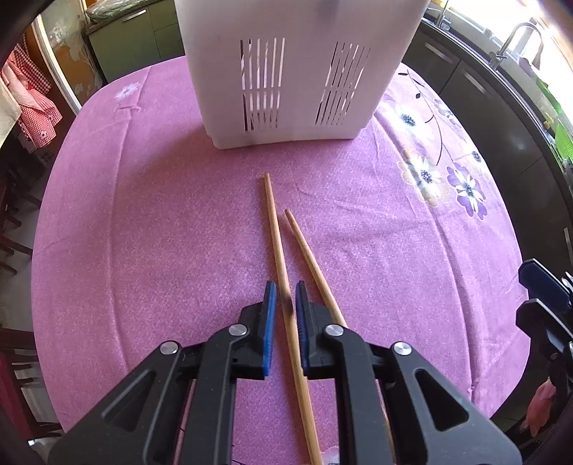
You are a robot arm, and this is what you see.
* **depth to the white holder at x=294, y=72:** 106 millimeters
* **the point at x=179, y=229 observed depth:** 143 millimeters
* **distance camera to the point at x=133, y=291:** 125 millimeters
* **the point at x=348, y=346 vs the point at x=330, y=195 farther:** The point at x=330, y=195
* **depth reading for the point at x=117, y=131:** 173 millimeters
* **the pink table at x=143, y=250 observed depth:** 136 millimeters
